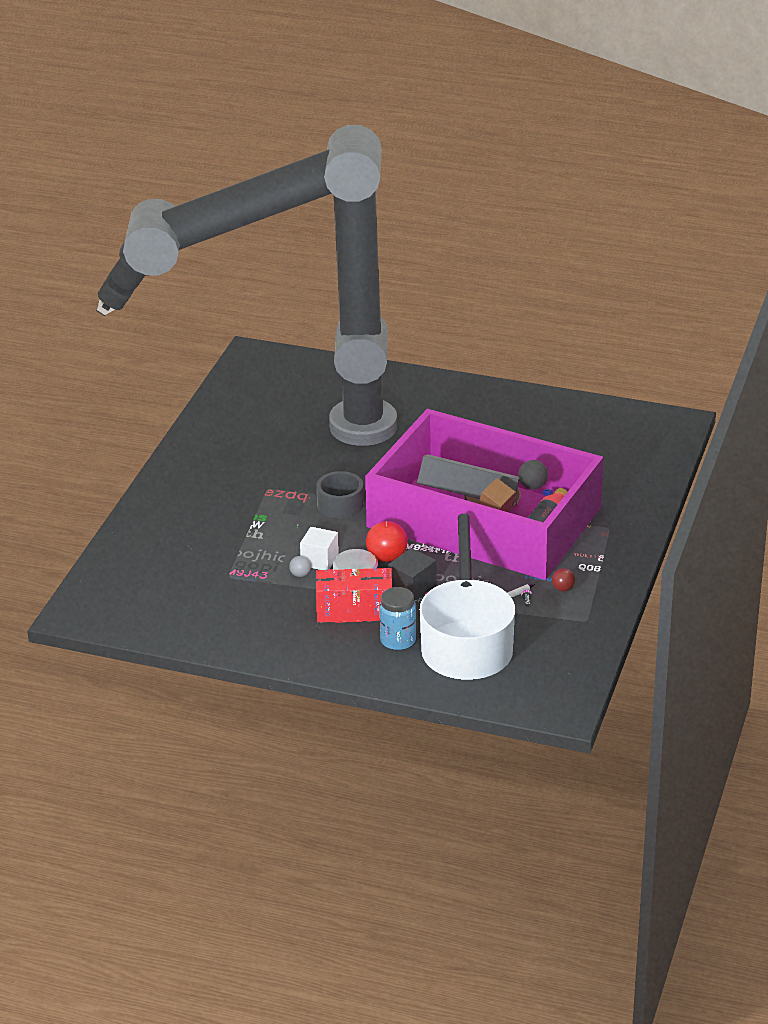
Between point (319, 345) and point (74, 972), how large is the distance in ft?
7.78

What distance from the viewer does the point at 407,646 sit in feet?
14.13

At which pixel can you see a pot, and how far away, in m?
(467, 621), 4.371 m

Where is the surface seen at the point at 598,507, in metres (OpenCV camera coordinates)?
(0.417, -0.009, 4.644)

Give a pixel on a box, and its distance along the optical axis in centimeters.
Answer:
(414, 572), 440.2 centimeters

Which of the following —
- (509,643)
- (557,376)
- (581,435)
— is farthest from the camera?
(557,376)

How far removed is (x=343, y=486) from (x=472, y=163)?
297.4 centimetres

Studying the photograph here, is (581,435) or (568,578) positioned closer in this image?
(568,578)

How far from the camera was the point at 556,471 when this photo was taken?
15.242 ft

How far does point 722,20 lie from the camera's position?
7650 mm

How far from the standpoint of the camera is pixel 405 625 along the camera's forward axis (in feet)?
14.03

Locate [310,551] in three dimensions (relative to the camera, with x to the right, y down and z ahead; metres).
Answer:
(-0.138, 0.074, 4.492)

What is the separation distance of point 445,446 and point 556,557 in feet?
1.27

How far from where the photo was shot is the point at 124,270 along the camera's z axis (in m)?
4.63

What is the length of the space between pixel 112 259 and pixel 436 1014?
307.9 centimetres

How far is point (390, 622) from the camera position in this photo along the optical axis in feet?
14.02

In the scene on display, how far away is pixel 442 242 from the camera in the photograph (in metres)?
7.06

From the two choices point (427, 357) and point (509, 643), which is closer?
point (509, 643)

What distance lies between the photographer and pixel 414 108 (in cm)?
778.2
